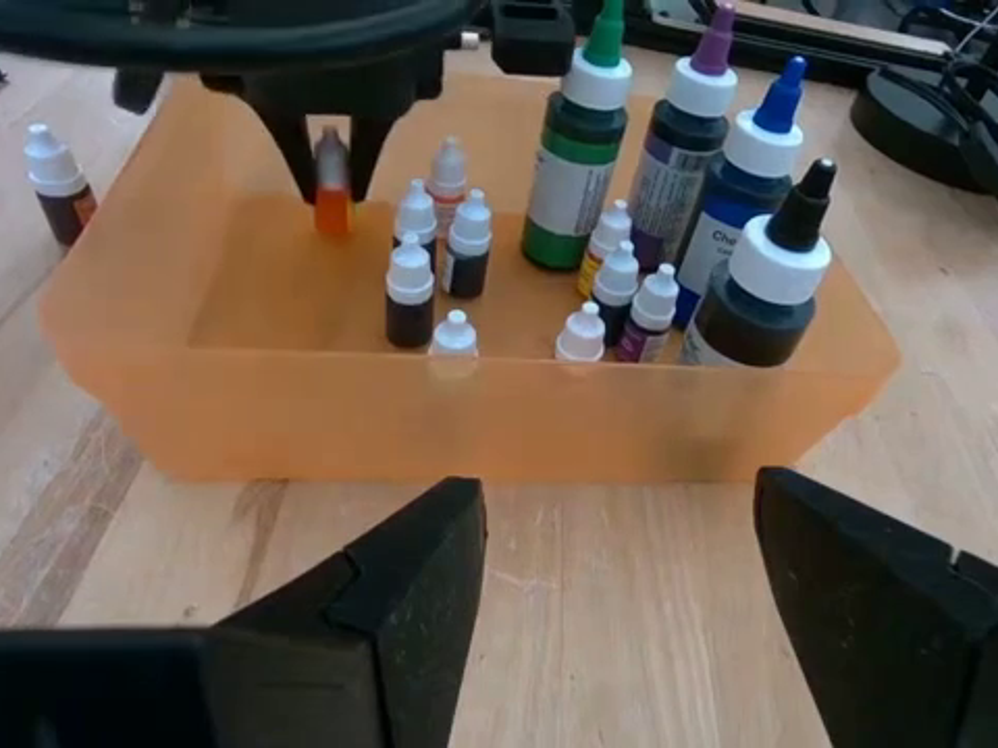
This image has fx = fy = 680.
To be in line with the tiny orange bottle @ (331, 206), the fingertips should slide 110 millimeters left.
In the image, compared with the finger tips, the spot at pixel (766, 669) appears lower.
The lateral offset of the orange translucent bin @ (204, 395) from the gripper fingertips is 107 millimeters left.
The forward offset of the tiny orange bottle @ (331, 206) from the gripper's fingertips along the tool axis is 206 millimeters.
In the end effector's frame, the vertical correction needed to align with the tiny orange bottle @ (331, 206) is 23 millimeters up.
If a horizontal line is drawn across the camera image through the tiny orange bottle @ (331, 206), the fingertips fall below it.
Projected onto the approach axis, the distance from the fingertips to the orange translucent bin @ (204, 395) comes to 74 millimeters.
